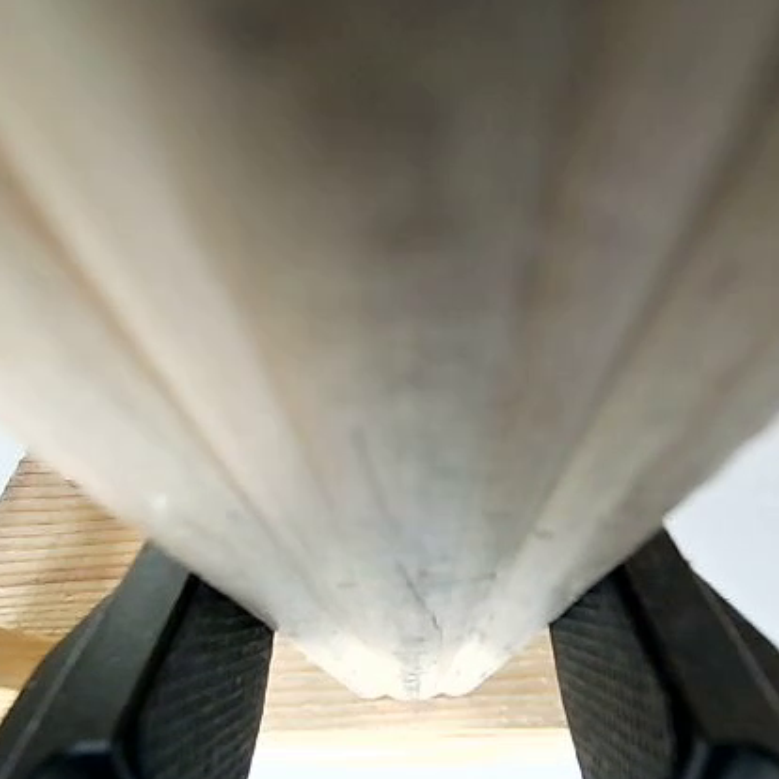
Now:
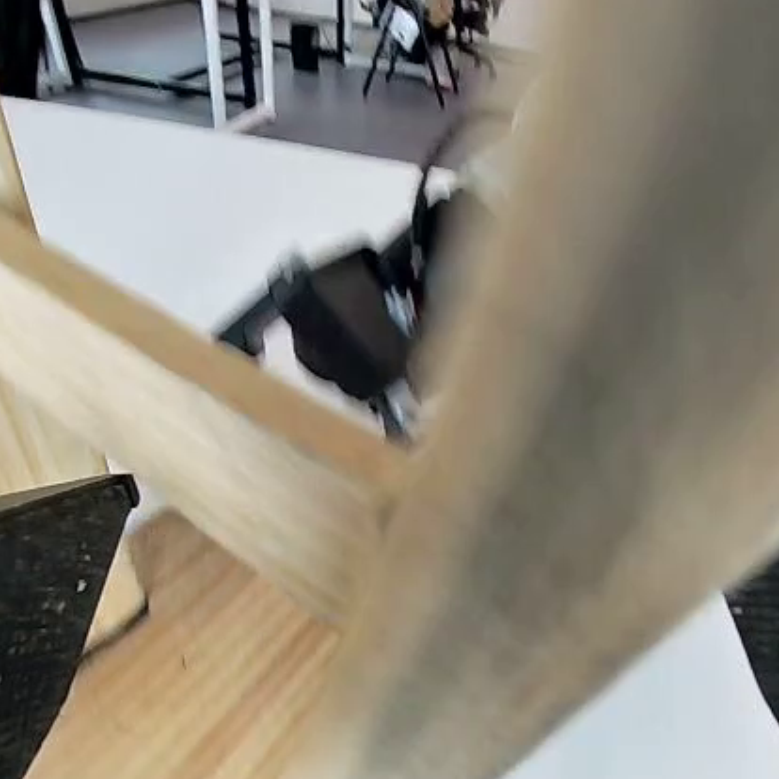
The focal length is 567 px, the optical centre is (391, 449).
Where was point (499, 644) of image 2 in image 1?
moved
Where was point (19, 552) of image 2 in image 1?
on the gripper
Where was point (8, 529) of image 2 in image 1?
on the gripper
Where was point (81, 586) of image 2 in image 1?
on the gripper
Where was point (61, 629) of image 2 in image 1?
on the gripper
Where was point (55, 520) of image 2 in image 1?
on the gripper
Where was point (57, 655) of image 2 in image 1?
on the gripper
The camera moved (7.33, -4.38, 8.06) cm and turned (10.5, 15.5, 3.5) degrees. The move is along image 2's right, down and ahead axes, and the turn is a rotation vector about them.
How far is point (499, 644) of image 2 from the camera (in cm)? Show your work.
Same point in image 1: it moved, so can't triangulate
Estimated depth ≈ 6.1 cm
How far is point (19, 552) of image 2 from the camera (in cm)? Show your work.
Same point in image 1: it moves with the camera, so can't triangulate
Estimated depth ≈ 7.0 cm
